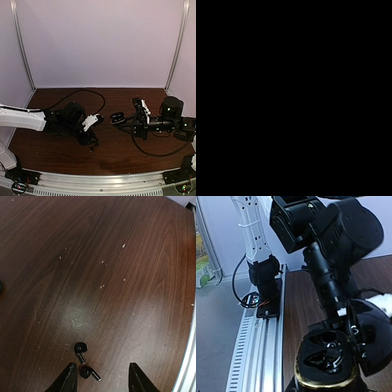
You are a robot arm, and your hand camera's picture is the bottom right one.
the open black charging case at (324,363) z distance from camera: 6.7 centimeters.
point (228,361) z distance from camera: 44.3 centimeters.
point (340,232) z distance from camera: 18.4 centimeters.
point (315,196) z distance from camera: 27.1 centimeters.
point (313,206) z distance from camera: 26.1 centimeters.
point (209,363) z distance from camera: 44.4 centimeters.
